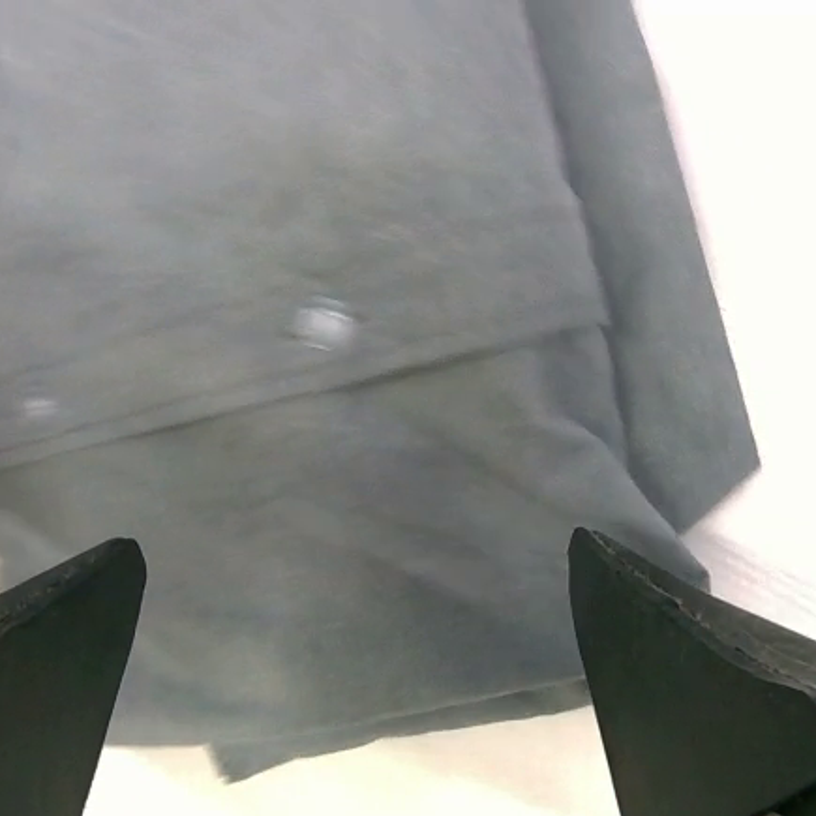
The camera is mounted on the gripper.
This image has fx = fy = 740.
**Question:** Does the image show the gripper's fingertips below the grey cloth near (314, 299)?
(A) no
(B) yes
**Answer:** B

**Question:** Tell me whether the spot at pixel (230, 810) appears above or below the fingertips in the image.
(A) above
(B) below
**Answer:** B

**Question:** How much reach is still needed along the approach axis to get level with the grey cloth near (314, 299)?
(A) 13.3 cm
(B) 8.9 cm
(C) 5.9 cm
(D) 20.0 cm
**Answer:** B

